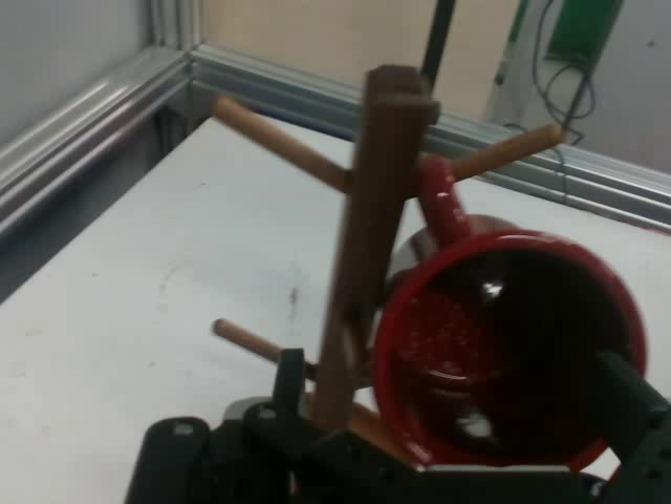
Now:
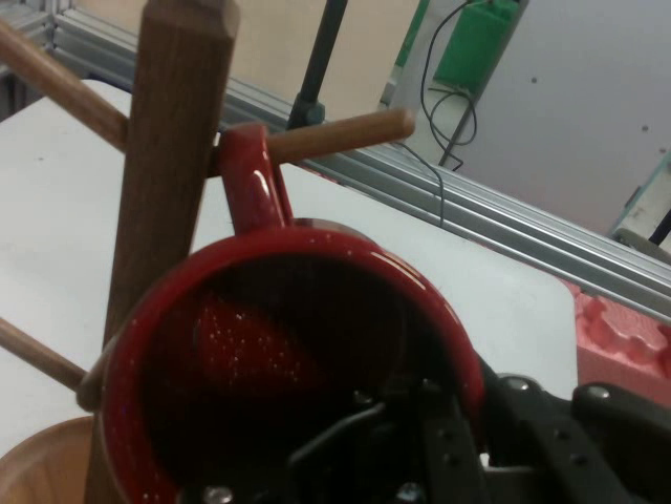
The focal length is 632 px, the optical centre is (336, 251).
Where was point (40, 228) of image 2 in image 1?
[212, 243]
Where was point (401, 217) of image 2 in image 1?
[524, 199]
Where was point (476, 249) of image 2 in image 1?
[604, 222]
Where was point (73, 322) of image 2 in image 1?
[250, 319]
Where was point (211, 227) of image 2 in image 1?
hidden
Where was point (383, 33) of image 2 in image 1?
[489, 21]
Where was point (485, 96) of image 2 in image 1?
[601, 65]
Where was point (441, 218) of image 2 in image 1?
[565, 194]
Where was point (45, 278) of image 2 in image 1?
[222, 285]
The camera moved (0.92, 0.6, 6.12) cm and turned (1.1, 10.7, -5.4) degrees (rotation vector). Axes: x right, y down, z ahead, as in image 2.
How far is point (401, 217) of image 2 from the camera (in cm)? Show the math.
Match in image 1: (524, 199)
Lens distortion: small
Without the rotation = (524, 199) rotated by (-1.1, -10.7, 5.4) degrees = (404, 225)
Parallax in y = 225 - 217 = 8 px, too small to triangulate
Depth ~ 68.0 cm
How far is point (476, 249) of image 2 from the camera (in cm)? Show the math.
Match in image 1: (604, 222)
Lens distortion: small
Without the rotation = (604, 222) rotated by (-1.1, -10.7, 5.4) degrees = (475, 254)
Parallax in y = 254 - 249 = 5 px, too small to triangulate
Depth ~ 67.8 cm
